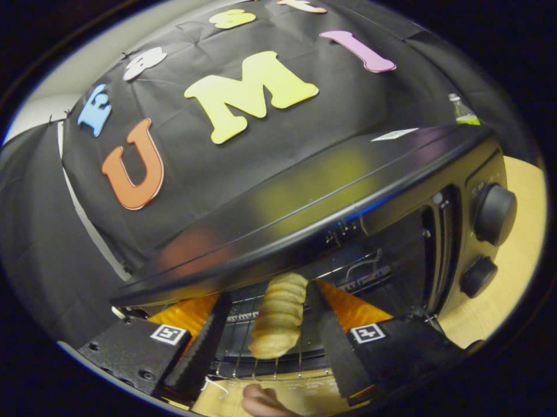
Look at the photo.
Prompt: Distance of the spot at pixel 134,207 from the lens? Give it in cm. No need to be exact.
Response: Somewhere near 51 cm.

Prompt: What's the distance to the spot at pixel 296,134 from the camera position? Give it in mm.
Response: I'd estimate 449 mm.

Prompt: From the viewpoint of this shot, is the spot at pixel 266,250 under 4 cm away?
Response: no

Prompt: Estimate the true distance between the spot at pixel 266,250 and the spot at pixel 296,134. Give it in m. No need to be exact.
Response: Best guess: 0.45 m.

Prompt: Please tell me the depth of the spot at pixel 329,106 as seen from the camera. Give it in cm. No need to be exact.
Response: Estimated at 43 cm.

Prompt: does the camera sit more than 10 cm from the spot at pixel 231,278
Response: no

